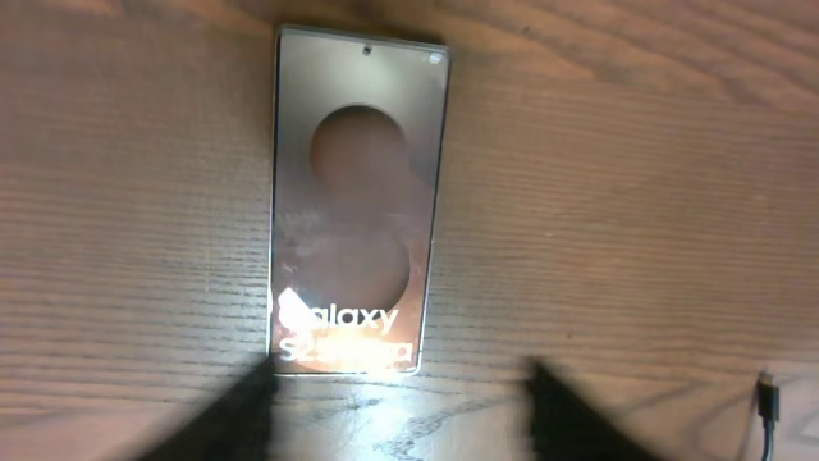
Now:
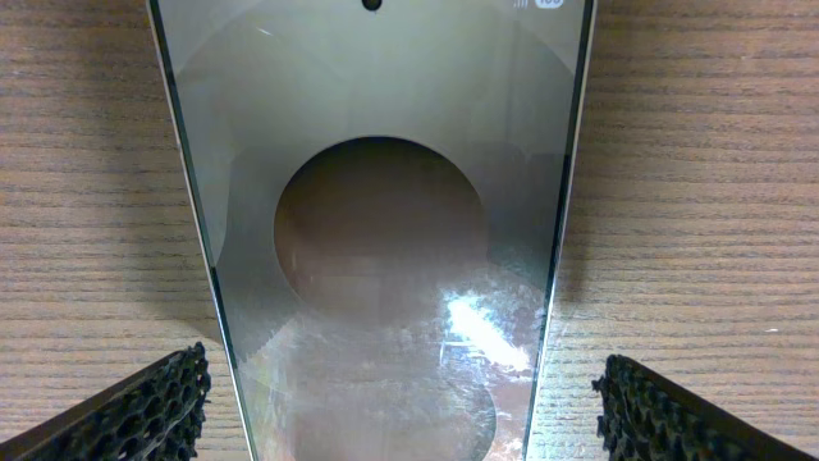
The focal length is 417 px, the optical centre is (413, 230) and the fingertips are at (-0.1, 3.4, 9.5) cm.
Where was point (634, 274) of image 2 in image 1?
[476, 195]
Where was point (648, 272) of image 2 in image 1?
[483, 195]
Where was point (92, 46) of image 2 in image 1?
[239, 59]
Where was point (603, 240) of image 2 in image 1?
[458, 173]
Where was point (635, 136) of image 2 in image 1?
[471, 123]
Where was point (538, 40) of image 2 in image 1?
[429, 74]
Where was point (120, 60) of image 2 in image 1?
[250, 66]
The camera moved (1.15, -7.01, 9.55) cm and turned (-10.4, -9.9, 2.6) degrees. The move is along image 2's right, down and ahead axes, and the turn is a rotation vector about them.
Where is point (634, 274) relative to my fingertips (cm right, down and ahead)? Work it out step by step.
In image 1: (476, 195)
Lens distortion: small
Corrected for the turn = (476, 195) rotated by (10.4, 9.9, -2.6) degrees = (553, 108)
Parallax in y = 108 − 274 = -166 px
Pixels from centre = 108 − 230 = -122 px
Depth = (focal length × move down − pixels from centre × move ahead) / parallax = (417 × (-7.01) − (-122) × 9.55) / (-166) = (-2923.17 − (-1165.1)) / (-166) = -1758.07 / (-166) = 10.6 cm
Right of the camera = (x − centre x) × depth / focal length = (634 − 413) × 10.6 / 417 = 5.6 cm
Down from the camera = (y − centre y) × depth / focal length = (274 − 230) × 10.6 / 417 = 1.1 cm
From the fingertips = (right, down, depth) − fingertips = (5.6, 1.1, 10.6) − (-0.1, 3.4, 9.5) = (5.7, -2.3, 1.1) cm
Between the fingers? no
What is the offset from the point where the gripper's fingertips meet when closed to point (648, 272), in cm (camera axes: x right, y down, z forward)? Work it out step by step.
In image 1: (483, 195)
Lens distortion: small
Corrected for the turn = (483, 195) rotated by (10.4, 9.9, -2.6) degrees = (560, 108)
Parallax in y = 108 − 272 = -164 px
Pixels from centre = 108 − 230 = -122 px
Depth = (focal length × move down − pixels from centre × move ahead) / parallax = (417 × (-7.01) − (-122) × 9.55) / (-164) = (-2923.17 − (-1165.1)) / (-164) = -1758.07 / (-164) = 10.7 cm
Right of the camera = (x − centre x) × depth / focal length = (648 − 413) × 10.7 / 417 = 6.0 cm
Down from the camera = (y − centre y) × depth / focal length = (272 − 230) × 10.7 / 417 = 1.1 cm
From the fingertips = (right, down, depth) − fingertips = (6.0, 1.1, 10.7) − (-0.1, 3.4, 9.5) = (6.1, -2.3, 1.2) cm
Between the fingers? no
